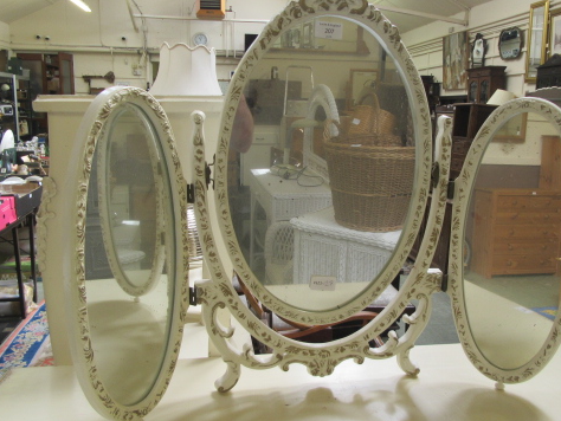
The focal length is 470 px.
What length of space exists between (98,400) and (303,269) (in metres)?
0.39

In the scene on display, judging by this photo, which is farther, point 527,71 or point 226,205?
point 527,71

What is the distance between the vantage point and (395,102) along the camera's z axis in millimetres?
830

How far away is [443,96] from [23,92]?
6.64m

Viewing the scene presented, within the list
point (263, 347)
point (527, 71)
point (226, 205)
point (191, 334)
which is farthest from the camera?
point (527, 71)

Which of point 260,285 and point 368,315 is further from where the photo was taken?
point 368,315

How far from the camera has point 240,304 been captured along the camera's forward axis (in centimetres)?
84

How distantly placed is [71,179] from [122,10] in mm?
9181

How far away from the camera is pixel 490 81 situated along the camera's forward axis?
15.4 feet

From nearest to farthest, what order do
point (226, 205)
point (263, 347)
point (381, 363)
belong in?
point (226, 205)
point (381, 363)
point (263, 347)

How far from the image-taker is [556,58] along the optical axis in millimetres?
3674

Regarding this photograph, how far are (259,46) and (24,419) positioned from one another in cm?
75

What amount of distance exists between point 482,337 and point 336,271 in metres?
0.33

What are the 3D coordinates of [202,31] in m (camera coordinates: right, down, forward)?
(-1.43, -3.34, 8.79)

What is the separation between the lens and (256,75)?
766 millimetres

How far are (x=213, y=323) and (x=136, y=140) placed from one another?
1.13 feet

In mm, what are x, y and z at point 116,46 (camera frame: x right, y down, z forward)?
(-2960, -2976, 8644)

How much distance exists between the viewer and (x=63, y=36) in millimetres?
8563

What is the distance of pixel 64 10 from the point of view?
8.52 meters

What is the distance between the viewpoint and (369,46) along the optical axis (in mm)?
803

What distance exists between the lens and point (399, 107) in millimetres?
832

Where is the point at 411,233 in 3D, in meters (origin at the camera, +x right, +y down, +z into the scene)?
(0.25, 0.04, 0.87)

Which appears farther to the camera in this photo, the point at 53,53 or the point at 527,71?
the point at 53,53
